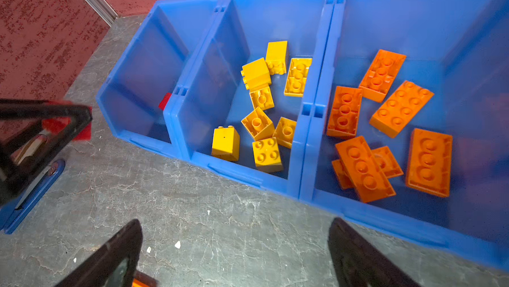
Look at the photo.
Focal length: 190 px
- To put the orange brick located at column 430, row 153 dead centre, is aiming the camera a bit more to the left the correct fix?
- no
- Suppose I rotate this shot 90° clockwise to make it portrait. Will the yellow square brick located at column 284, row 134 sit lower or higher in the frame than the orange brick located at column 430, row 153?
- higher
